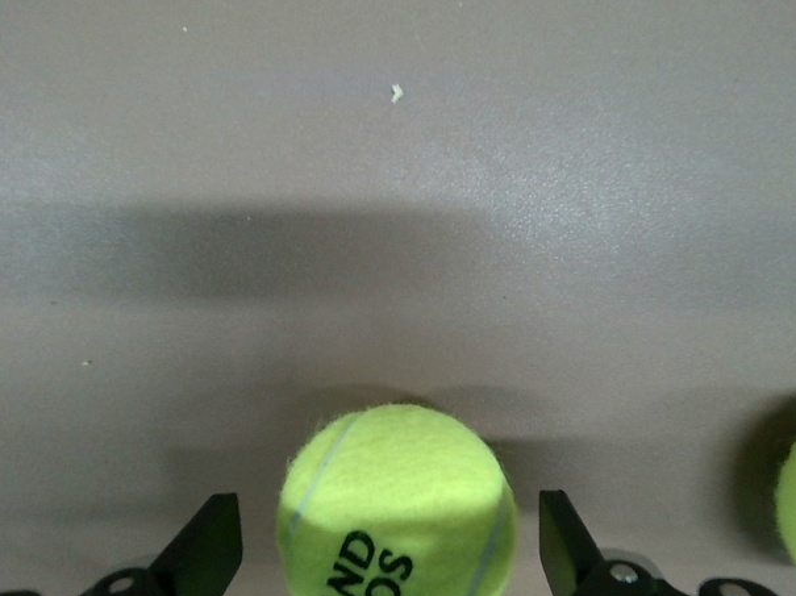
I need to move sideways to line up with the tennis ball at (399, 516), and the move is 0.005 m to the right.
